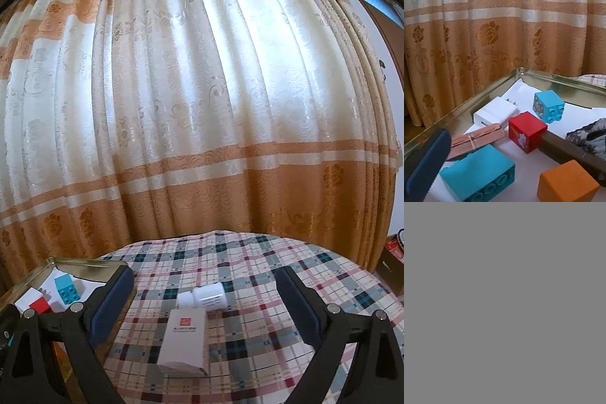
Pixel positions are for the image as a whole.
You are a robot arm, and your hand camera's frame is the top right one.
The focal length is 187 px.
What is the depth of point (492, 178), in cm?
14.3
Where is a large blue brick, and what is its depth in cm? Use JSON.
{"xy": [479, 181], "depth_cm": 13.9}
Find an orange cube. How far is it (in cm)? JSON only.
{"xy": [566, 191], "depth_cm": 12.7}
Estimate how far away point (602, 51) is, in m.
0.477
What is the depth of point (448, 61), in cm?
70.0
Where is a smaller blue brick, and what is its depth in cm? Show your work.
Position in the image: (548, 105)
Edge pixels: (535, 93), (561, 119)
Span in pixels = sqrt((561 - 535)**2 + (119 - 93)**2) = 37 px
True span ~ 5.5 cm
Distance = focal length * true span / span in pixels = 187 * 5.5 / 37 = 27.8 cm
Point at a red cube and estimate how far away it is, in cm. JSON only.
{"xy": [526, 134], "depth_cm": 20.4}
